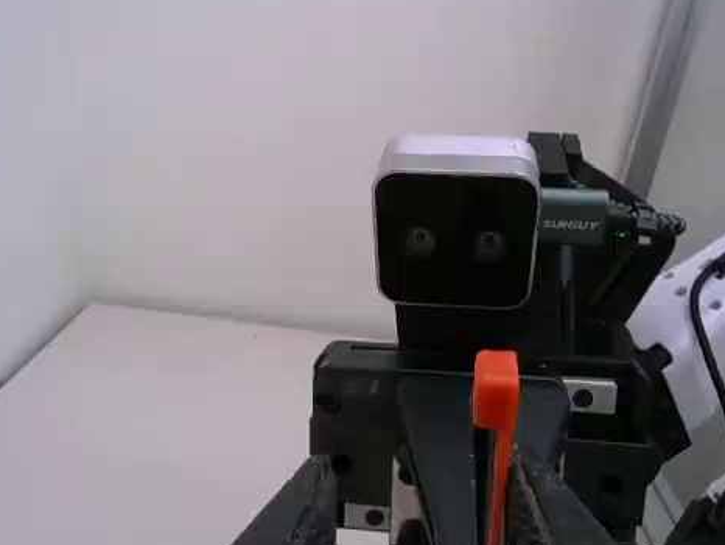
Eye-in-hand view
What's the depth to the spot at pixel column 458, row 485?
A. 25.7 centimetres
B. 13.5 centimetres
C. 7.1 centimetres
B
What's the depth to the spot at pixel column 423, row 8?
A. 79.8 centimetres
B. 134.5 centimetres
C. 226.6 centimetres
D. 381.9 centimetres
A
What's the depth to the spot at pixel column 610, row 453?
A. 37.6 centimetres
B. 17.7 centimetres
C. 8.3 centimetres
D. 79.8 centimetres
B
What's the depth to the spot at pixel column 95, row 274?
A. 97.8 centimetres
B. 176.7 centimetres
A
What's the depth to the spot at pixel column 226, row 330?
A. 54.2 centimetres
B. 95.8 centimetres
B
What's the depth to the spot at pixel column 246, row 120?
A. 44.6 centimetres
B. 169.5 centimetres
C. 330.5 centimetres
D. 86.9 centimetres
D
